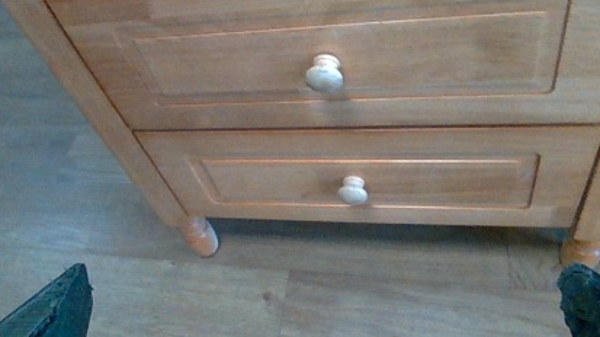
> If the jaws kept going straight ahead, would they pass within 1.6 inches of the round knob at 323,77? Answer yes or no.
no
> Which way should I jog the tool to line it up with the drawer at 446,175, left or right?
right
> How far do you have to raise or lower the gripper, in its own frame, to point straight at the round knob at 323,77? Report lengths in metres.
down 0.080 metres
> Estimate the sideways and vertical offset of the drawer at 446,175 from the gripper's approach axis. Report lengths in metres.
right 0.138 metres and down 0.187 metres
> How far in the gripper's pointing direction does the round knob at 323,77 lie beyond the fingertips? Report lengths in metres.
0.278 metres
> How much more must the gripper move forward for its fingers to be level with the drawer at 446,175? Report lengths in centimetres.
32.7 centimetres
